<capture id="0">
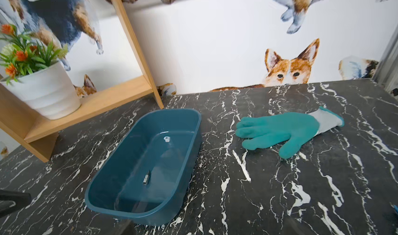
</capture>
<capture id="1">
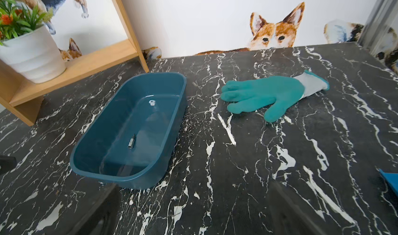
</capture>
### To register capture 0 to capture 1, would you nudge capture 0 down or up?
up

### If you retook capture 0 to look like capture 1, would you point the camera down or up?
down

